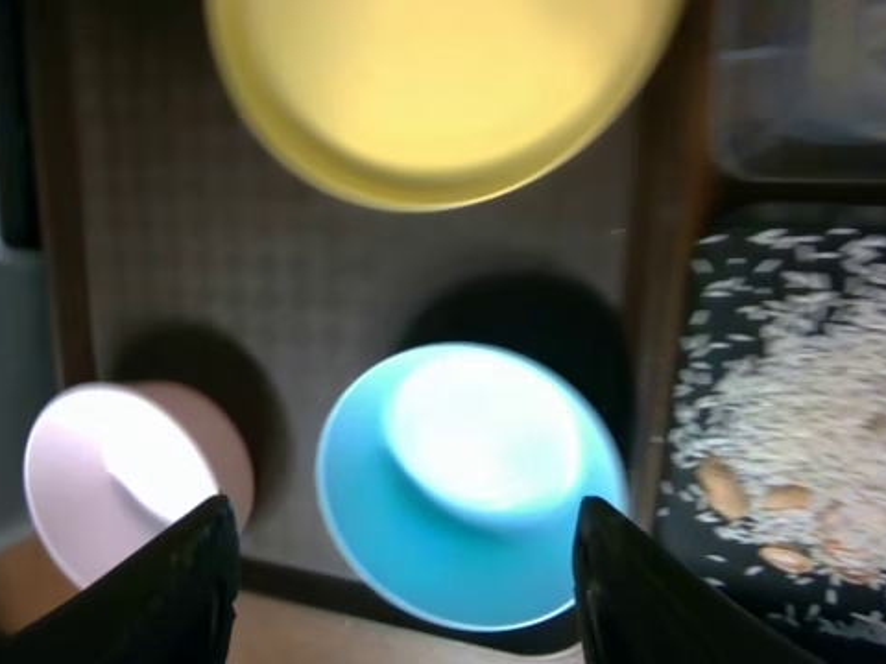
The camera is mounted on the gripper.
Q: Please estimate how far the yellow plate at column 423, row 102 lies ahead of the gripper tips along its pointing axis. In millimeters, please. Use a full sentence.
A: Looking down the gripper's axis, the fingertips are behind the yellow plate at column 423, row 102 by 197 mm.
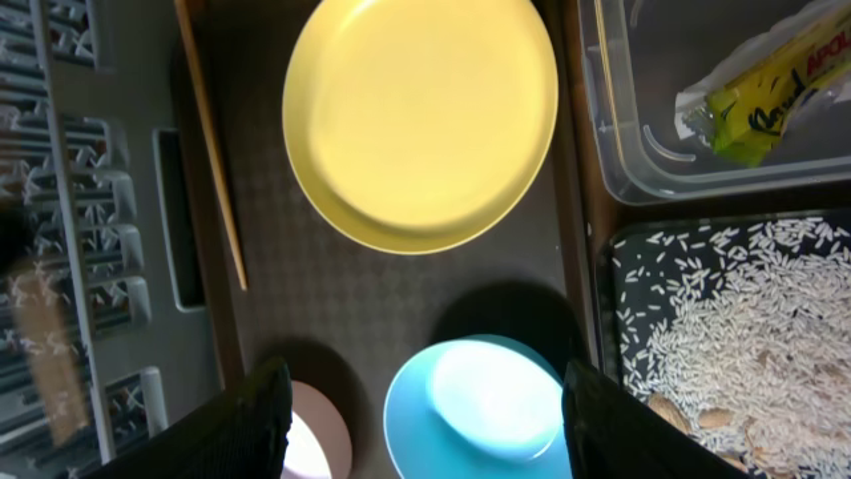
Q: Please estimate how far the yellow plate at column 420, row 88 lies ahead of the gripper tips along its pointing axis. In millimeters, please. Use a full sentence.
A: Looking down the gripper's axis, the fingertips are behind the yellow plate at column 420, row 88 by 225 mm.
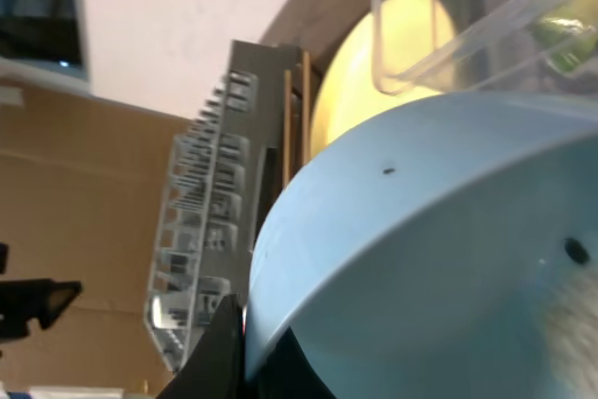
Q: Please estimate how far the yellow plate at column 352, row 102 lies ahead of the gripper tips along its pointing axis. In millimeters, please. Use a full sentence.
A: Looking down the gripper's axis, the fingertips are behind the yellow plate at column 352, row 102 by 307 mm.
